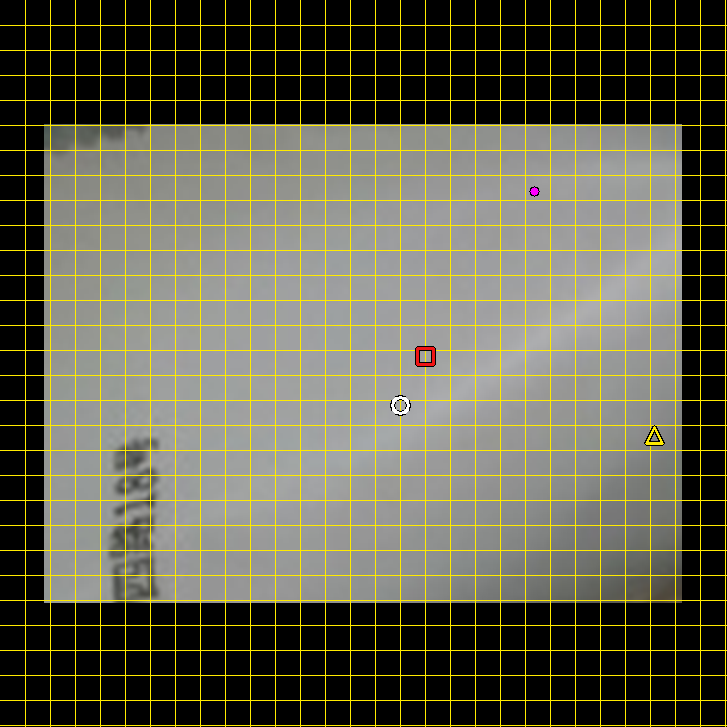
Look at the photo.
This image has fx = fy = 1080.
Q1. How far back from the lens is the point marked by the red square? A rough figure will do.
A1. roughly 67 mm

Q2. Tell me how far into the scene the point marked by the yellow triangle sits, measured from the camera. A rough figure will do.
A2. roughly 67 mm

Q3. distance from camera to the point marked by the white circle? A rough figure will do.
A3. roughly 67 mm

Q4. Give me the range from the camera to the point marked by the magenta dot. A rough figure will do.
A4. roughly 68 mm

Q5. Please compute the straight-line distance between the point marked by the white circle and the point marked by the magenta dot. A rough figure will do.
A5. roughly 16 mm

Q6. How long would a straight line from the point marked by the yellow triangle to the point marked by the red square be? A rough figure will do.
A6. roughly 15 mm

